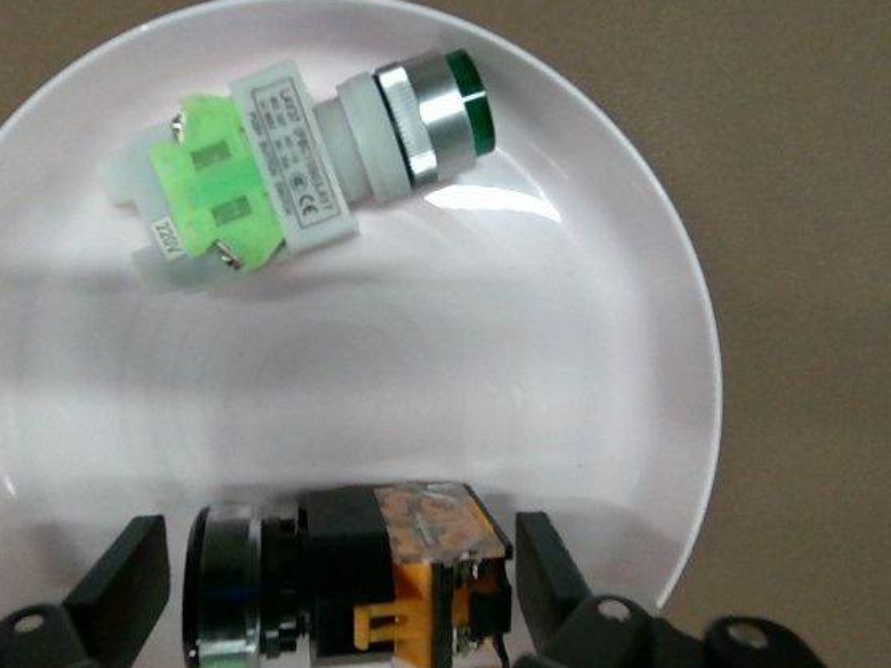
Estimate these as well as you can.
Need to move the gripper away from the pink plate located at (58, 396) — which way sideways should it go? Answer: right
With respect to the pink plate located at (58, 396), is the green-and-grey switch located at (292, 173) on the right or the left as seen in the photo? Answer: right
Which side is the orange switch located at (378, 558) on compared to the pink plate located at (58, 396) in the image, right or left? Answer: right
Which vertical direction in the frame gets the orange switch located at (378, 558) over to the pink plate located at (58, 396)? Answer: up
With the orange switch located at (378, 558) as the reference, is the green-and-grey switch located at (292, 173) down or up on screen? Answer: up
